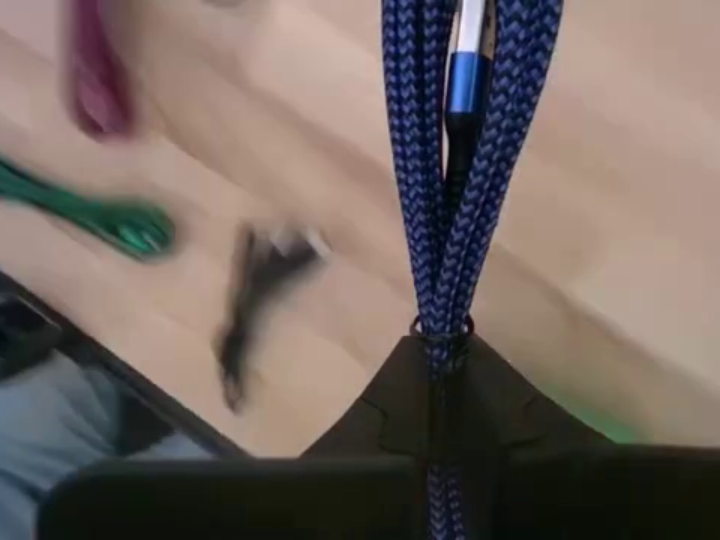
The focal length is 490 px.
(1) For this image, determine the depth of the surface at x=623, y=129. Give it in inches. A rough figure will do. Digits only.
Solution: 8
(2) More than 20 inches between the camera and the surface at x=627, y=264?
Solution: no
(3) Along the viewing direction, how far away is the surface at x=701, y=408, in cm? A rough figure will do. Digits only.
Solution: 22
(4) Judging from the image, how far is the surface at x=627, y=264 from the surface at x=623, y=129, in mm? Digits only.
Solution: 60
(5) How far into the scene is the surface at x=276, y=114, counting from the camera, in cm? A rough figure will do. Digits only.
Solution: 25
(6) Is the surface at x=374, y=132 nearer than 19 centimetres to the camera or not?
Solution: no
